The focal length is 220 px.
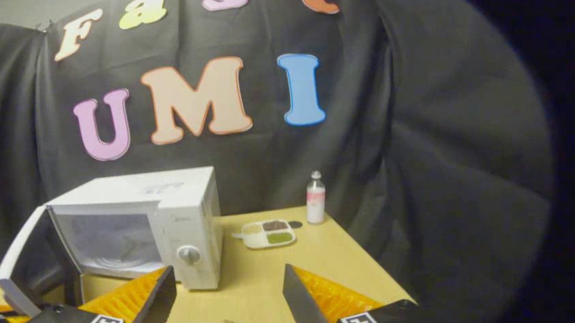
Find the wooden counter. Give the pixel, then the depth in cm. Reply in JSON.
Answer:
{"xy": [264, 281], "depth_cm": 44.0}

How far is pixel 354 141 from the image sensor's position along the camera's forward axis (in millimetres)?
885

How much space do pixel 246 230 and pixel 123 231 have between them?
39.3 centimetres

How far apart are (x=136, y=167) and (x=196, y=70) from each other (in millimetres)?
474

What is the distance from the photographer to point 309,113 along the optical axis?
2.668ft

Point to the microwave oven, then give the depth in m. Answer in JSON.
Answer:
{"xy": [161, 222], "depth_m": 0.329}

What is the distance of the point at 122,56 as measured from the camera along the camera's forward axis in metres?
0.577

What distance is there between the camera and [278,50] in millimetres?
738

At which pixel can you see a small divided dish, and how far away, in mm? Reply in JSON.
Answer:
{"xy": [265, 233], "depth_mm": 645}

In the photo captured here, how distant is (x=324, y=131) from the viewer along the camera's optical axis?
33.14 inches

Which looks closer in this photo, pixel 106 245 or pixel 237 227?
pixel 106 245

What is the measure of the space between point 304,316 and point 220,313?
369mm

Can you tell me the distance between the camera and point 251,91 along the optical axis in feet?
2.432

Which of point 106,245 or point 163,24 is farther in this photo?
point 163,24

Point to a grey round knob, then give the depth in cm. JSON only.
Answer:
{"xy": [189, 254], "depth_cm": 34.6}

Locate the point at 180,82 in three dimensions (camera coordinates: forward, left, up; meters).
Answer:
(0.667, 0.361, 0.335)

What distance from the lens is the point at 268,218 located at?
0.773 meters

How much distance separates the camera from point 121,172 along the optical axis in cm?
65.6

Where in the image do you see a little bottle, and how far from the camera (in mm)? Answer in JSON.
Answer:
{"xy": [316, 197], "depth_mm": 705}

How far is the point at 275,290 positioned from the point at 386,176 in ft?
2.472

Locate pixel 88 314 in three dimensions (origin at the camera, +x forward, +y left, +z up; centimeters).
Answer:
(3.8, 7.7, -7.4)

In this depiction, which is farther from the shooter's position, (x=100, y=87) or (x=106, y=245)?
(x=100, y=87)
